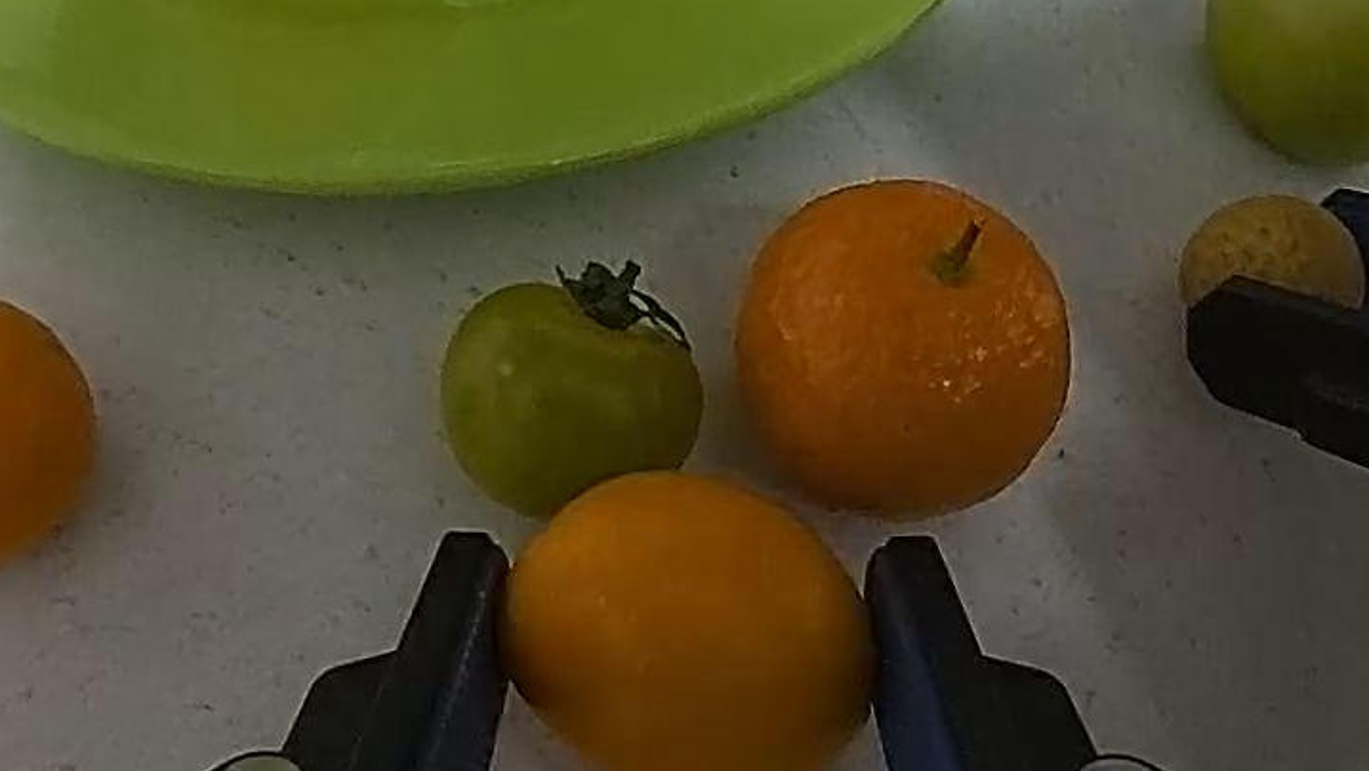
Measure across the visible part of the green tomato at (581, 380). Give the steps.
True size ≈ 2.9 cm
Opposite edges: (443, 431), (688, 341)
Apparent size = √((688 - 443)² + (431 - 341)²) = 261 px
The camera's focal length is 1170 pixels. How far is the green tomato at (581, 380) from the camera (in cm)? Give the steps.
Distance = focal length · true size / apparent size = 1170 · 2.9 / 261 = 13.0 cm
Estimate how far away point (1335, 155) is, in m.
0.181
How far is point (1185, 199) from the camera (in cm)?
18.2
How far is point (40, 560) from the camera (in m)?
0.124
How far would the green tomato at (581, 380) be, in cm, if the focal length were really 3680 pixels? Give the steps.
Distance = focal length · true size / apparent size = 3680 · 2.9 / 261 = 40.9 cm
